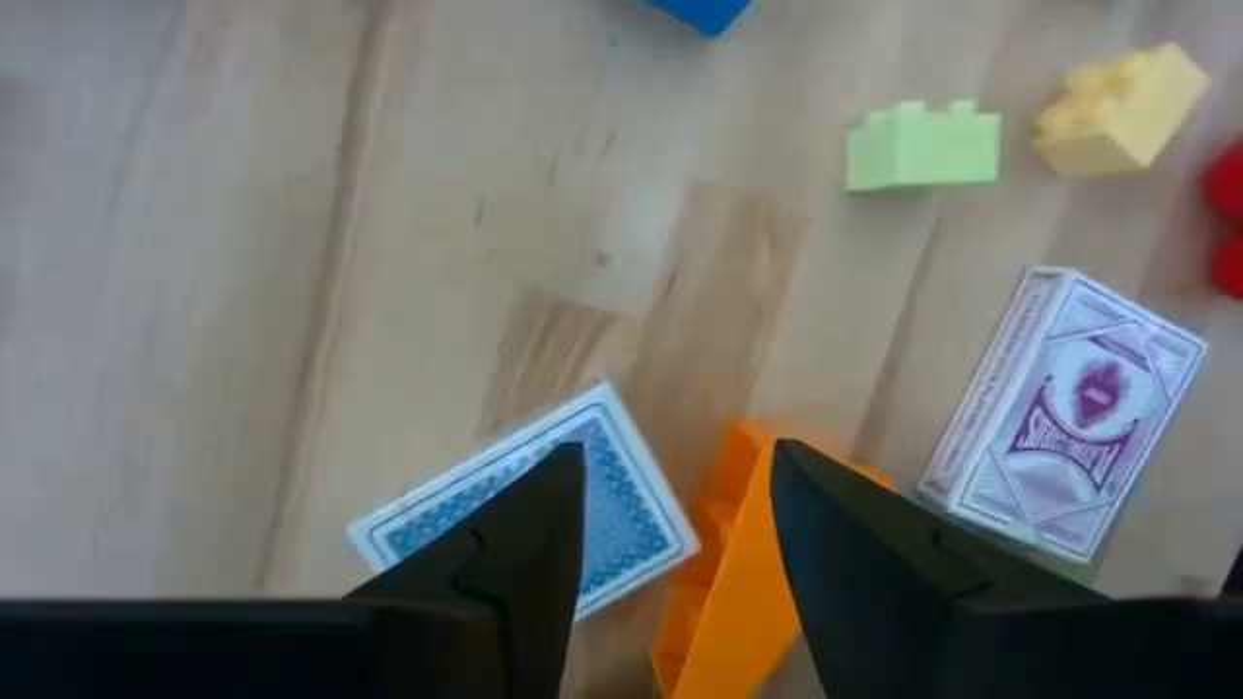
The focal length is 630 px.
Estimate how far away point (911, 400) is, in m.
0.23
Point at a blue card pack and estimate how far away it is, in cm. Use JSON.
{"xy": [626, 509], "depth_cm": 19.9}
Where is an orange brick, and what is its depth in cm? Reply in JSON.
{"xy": [735, 573], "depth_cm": 19.3}
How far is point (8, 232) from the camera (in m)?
0.17
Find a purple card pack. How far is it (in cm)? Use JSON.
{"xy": [1065, 412], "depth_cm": 21.5}
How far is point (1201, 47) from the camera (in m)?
0.22
